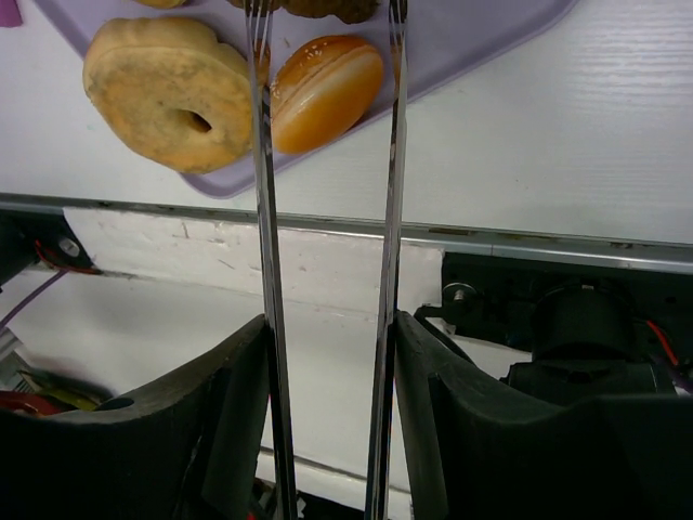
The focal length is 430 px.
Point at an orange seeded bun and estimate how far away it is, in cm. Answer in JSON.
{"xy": [326, 87], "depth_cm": 21.5}
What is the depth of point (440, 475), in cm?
7.5
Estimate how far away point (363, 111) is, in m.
0.241
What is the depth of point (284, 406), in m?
0.133
